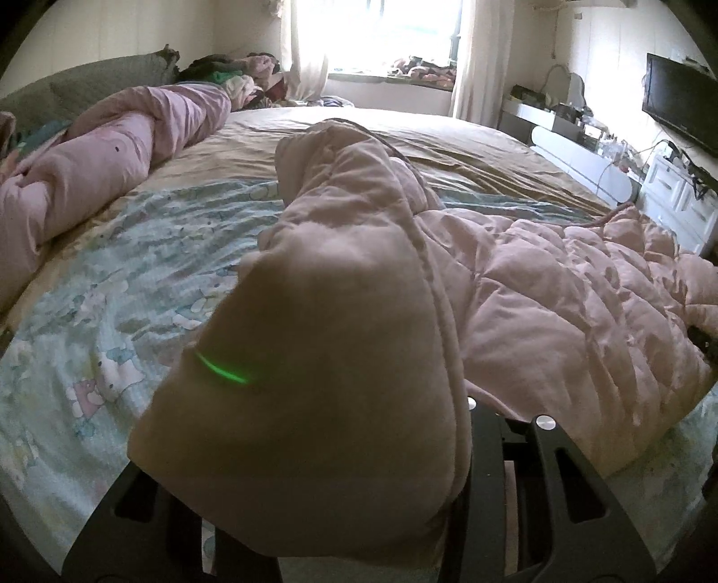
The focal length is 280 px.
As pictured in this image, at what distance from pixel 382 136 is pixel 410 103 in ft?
6.52

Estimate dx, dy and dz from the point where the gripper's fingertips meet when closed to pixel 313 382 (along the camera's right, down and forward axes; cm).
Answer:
(-1.0, -1.3, -7.2)

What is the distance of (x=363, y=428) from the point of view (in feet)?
0.18

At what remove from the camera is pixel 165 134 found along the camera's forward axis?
0.57 metres

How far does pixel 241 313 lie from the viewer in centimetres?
6.3

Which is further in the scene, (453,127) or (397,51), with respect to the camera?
(397,51)

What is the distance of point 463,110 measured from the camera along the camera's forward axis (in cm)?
207.7

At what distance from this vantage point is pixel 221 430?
5.0 cm

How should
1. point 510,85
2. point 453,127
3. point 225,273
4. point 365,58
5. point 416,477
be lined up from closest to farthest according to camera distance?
point 416,477 → point 225,273 → point 453,127 → point 510,85 → point 365,58

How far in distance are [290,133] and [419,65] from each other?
7.110 feet

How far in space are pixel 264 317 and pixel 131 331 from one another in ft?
0.91

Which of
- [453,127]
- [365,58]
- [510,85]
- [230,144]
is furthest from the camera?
[365,58]

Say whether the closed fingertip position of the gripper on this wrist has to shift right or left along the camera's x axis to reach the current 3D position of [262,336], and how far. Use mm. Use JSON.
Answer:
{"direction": "left", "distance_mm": 22}

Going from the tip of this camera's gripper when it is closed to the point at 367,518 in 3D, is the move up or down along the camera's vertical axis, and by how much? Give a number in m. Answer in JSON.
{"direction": "down", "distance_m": 0.017}

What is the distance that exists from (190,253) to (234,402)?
34.1 centimetres

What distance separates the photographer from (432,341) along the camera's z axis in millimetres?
70

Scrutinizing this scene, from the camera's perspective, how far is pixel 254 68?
138.7 centimetres

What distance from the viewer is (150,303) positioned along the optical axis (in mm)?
254

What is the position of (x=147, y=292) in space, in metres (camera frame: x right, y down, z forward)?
(-0.257, 0.008, 0.266)

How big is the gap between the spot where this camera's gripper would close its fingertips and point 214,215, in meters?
0.38

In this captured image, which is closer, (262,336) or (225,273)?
(262,336)

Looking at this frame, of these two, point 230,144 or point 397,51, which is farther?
point 397,51

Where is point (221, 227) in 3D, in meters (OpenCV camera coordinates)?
(-0.201, -0.086, 0.366)

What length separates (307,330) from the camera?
63 mm

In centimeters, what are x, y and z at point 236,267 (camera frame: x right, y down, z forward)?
(-14.2, -2.2, 30.1)

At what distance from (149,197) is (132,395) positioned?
472 mm

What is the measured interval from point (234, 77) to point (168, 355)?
1.88 m
